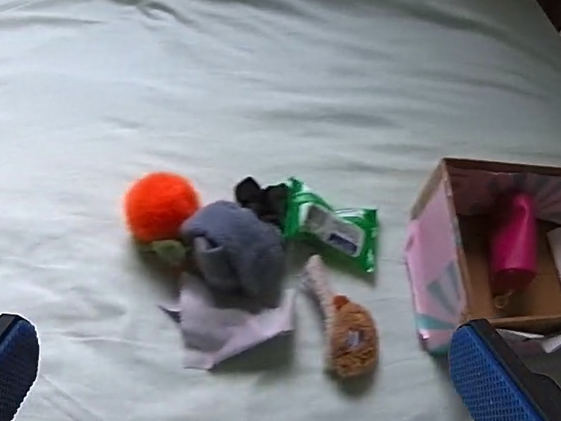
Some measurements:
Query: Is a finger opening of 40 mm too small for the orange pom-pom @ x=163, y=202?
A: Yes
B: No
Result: A
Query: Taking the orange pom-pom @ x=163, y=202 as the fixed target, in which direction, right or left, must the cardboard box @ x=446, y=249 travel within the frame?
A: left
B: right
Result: A
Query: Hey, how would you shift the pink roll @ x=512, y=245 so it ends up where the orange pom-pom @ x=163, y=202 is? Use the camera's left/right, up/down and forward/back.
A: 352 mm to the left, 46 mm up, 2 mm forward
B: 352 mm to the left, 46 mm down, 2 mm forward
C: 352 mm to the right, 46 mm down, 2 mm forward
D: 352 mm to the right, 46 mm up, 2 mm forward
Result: A
